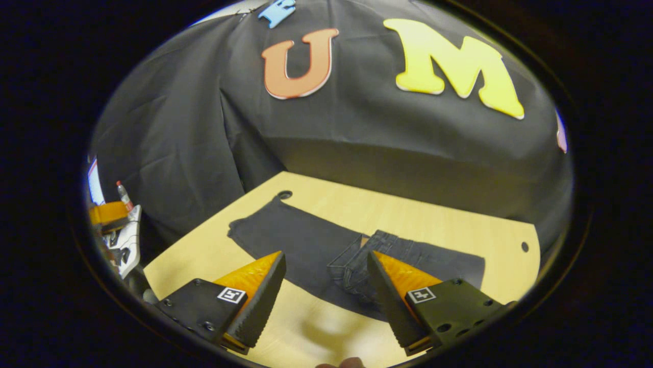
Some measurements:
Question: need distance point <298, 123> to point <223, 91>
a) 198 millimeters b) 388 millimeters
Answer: b

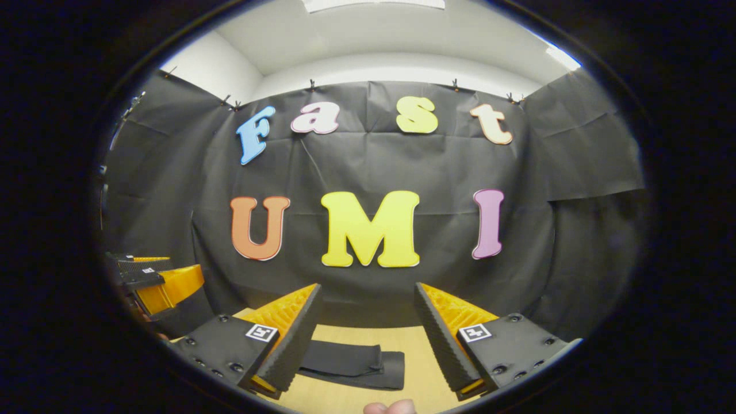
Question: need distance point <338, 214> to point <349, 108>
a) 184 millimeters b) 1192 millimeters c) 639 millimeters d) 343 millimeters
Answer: c

